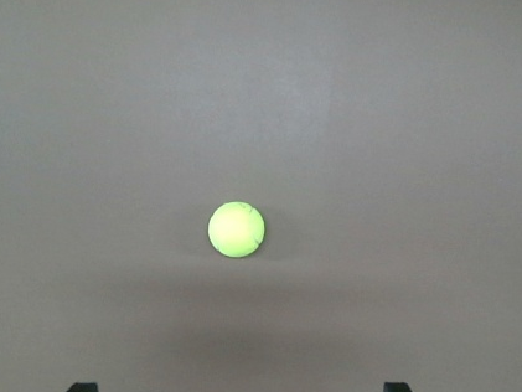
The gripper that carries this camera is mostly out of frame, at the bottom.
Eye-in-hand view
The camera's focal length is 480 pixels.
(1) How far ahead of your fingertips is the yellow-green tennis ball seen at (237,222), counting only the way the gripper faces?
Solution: Roughly 15.4 in.
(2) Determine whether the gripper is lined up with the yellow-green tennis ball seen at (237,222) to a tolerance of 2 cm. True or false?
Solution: False.
